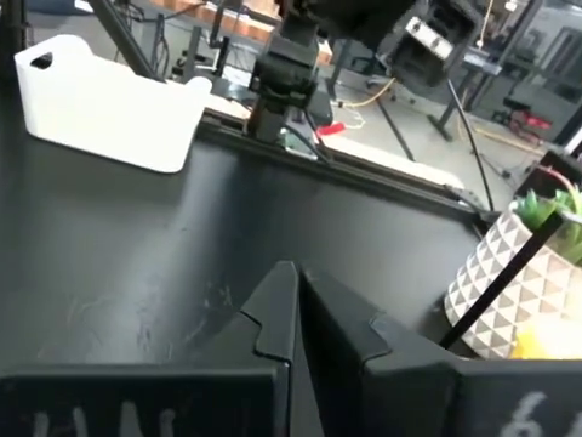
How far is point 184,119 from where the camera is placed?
1.370ft

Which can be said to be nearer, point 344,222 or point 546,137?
point 344,222

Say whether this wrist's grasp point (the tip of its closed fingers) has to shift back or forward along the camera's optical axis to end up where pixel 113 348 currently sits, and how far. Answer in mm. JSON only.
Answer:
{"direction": "forward", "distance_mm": 151}

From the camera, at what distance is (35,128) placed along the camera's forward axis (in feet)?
1.33

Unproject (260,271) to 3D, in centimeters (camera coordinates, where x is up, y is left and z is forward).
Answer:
(-5.0, 3.0, 37.4)

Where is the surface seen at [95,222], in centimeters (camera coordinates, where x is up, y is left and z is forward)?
(-0.4, 17.6, 34.8)

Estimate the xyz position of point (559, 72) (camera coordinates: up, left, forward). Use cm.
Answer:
(142.0, -260.5, 396.8)

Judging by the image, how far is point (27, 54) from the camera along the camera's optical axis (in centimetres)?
39.9

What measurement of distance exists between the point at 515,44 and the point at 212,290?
463.8 centimetres

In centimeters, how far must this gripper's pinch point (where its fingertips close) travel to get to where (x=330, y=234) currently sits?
35.9

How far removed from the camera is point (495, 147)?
3.86 m

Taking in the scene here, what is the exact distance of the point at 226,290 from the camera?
1.115 feet

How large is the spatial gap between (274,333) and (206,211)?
0.36 metres

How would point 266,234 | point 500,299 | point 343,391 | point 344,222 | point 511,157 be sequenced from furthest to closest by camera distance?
1. point 511,157
2. point 344,222
3. point 266,234
4. point 500,299
5. point 343,391

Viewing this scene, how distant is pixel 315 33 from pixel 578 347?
1.368 ft

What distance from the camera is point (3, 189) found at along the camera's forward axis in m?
0.34

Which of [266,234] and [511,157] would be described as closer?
[266,234]

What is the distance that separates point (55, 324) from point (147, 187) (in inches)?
7.49

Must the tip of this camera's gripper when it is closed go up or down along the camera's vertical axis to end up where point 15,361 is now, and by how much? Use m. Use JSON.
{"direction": "down", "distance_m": 0.068}

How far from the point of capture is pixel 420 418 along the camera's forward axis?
0.05 meters

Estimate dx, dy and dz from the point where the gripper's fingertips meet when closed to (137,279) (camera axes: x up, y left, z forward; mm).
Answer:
(-31, 128, 204)

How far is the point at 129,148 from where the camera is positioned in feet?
1.40

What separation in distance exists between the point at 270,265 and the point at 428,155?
122.05 inches

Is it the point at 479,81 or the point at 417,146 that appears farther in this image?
the point at 479,81

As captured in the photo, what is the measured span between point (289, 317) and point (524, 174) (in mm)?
3999

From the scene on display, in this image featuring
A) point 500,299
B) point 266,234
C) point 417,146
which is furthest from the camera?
point 417,146

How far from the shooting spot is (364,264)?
44.2 centimetres
